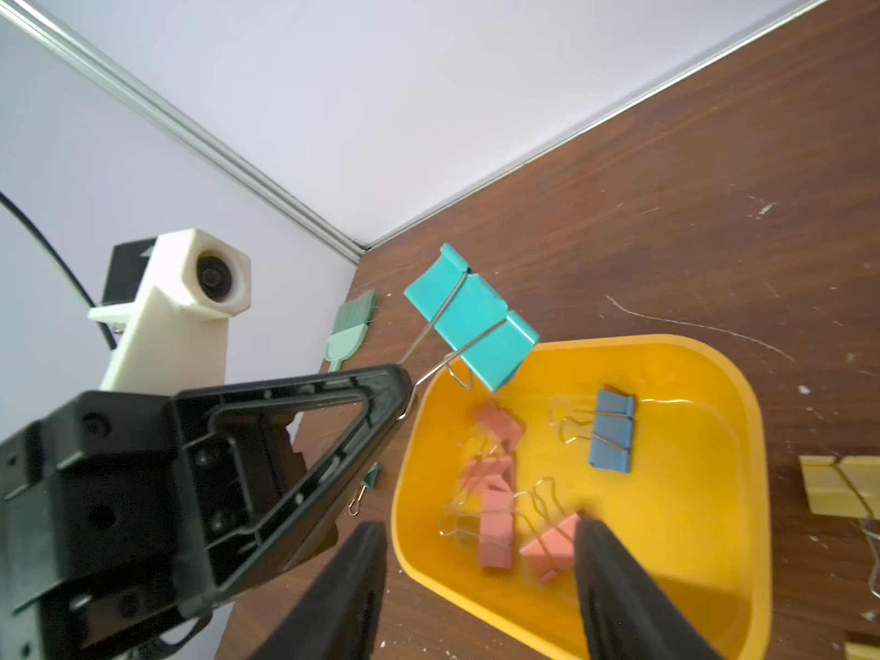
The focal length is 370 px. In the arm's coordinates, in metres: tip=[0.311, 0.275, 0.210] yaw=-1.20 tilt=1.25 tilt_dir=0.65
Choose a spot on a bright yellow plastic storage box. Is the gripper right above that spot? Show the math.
Bright yellow plastic storage box: pixel (687, 512)
Where the gripper would land: (678, 608)
Error right in the picture ≈ 0.021 m
Error up in the picture ≈ 0.045 m
Picture right, in the arm's axes = (cos(yaw), sin(yaw)) = (cos(-1.20), sin(-1.20)) = (0.362, -0.932)
Picture up, in the arm's axes = (-sin(yaw), cos(yaw)) = (0.932, 0.362)
Move = error right × picture right + error up × picture up = 0.021 × (0.362, -0.932) + 0.045 × (0.932, 0.362) = (0.050, -0.003) m
Goal = tip + move = (0.311, 0.275) + (0.050, -0.003) = (0.361, 0.272) m
Distance to move = √(0.050² + (-0.003)²) = 0.050 m
Lined up (within 0.02 m)? 0.050 ≥ 0.02, so no
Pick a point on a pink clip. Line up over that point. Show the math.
Pink clip: pixel (496, 420)
Where the gripper would land: (678, 608)
Error right in the picture ≈ -0.108 m
Error up in the picture ≈ 0.137 m
Picture right, in the arm's axes = (cos(yaw), sin(yaw)) = (cos(-1.20), sin(-1.20)) = (0.362, -0.932)
Picture up, in the arm's axes = (-sin(yaw), cos(yaw)) = (0.932, 0.362)
Move = error right × picture right + error up × picture up = -0.108 × (0.362, -0.932) + 0.137 × (0.932, 0.362) = (0.089, 0.150) m
Goal = tip + move = (0.311, 0.275) + (0.089, 0.150) = (0.400, 0.425) m
Distance to move = √(0.089² + 0.150²) = 0.174 m
Already lined up (within 0.02 m)? 0.174 ≥ 0.02, so no
